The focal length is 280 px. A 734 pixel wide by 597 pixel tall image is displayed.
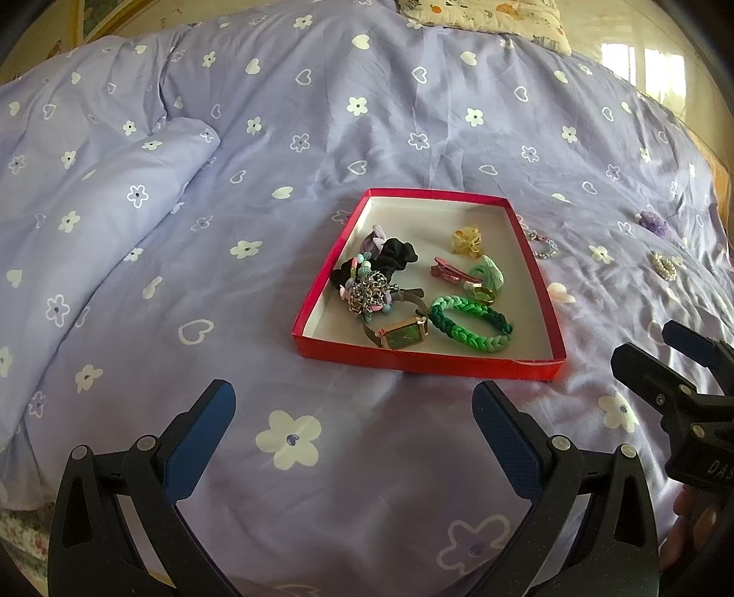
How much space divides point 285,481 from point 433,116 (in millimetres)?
602

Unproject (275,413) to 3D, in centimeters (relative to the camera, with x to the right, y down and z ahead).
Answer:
(-5.4, 7.7, 18.1)

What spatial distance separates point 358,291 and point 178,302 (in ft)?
0.671

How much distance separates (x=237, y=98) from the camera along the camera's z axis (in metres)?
0.484

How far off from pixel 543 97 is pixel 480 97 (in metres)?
0.170

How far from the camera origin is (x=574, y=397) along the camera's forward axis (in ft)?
0.503

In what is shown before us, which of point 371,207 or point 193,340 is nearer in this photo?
point 193,340

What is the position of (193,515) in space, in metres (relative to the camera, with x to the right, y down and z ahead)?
(-0.105, 0.140, 0.122)

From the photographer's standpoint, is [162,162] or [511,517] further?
[162,162]

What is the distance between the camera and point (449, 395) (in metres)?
0.183

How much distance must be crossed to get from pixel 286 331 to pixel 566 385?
238mm

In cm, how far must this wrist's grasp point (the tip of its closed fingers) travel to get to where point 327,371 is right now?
8.4

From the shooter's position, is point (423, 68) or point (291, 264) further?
point (423, 68)

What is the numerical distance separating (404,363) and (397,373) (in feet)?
0.042

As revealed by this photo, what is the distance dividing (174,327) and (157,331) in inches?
0.94

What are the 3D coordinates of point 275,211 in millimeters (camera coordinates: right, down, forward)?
(-121, -140, 410)

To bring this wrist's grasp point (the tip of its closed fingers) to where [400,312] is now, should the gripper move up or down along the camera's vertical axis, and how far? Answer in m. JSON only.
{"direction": "up", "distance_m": 0.025}

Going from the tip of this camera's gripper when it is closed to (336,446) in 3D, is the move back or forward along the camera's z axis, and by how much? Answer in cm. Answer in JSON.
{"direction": "forward", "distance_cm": 3.4}

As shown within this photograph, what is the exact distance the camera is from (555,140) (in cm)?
43.1

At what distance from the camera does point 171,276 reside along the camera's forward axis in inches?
12.50

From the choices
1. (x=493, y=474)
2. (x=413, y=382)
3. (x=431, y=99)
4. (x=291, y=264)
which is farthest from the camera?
(x=431, y=99)

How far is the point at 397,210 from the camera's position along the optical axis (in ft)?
1.301

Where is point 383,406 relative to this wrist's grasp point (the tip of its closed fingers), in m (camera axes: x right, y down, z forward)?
(0.020, 0.037, 0.056)

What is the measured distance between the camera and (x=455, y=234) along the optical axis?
11.66 inches

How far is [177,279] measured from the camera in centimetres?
31.0

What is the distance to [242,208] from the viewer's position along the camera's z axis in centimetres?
42.7

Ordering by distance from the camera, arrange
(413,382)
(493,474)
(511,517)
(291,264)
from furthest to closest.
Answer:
(291,264), (413,382), (493,474), (511,517)
